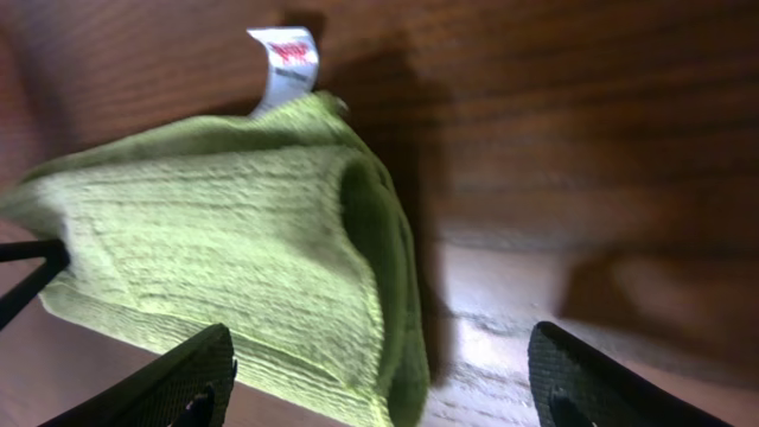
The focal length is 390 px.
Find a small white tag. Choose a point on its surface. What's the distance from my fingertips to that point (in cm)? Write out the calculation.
Where the fingertips would meet: pixel (375, 353), depth ≈ 9.5 cm
Small white tag: pixel (288, 43), depth ≈ 13.0 cm
Forward = object depth - fingertip depth = 13.0 - 9.5 = 3.5 cm
Right of the fingertips ≈ -2.9 cm
Down from the fingertips ≈ -9.2 cm
Total distance = √(forward² + right² + down²) = √(3.5² + (-2.9)² + (-9.2)²) = 10.3 cm
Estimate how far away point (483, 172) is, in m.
0.10
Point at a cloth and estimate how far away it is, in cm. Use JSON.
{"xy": [183, 215], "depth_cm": 14.6}
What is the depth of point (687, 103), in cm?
7.9
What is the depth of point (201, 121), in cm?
16.0
